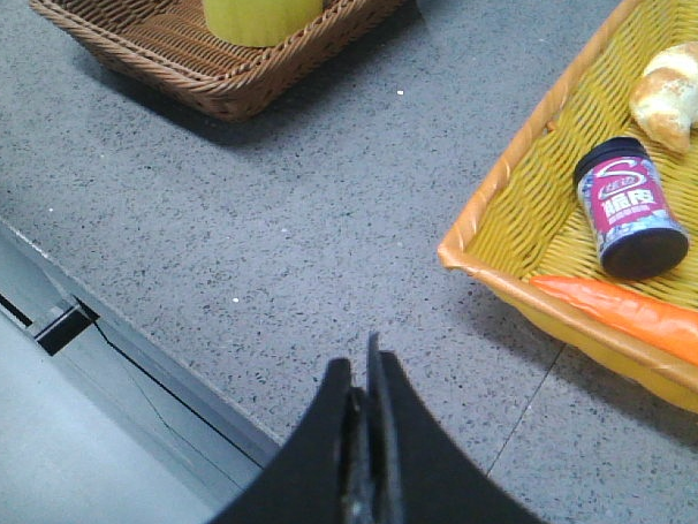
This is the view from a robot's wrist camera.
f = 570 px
Prompt: Would the surface at (547, 270) be more than 60 centimetres from the camera in this shot? Reply YES or NO.
Response: NO

Prompt: nearer the camera? the surface at (151, 86) or the surface at (243, 506)
Answer in a sentence.
Response: Out of the surface at (151, 86) and the surface at (243, 506), closest to the camera is the surface at (243, 506).

Prompt: Is it the case that the surface at (230, 55) is closer to the camera than the surface at (528, 242)? Reply YES or NO.
Response: NO

Prompt: Determine whether the surface at (407, 301) or the surface at (129, 115) is closer to the camera. Answer in a sentence.
Response: Comparing how far the surface at (407, 301) and the surface at (129, 115) are from the camera, the nearer is the surface at (407, 301).

Prompt: How much distance lies between the surface at (547, 270) and the surface at (407, 301), point to point? In centimetres, please. Round it. Answer in a sentence.
Response: Taking depth into account, the surface at (547, 270) and the surface at (407, 301) are 9 centimetres apart.

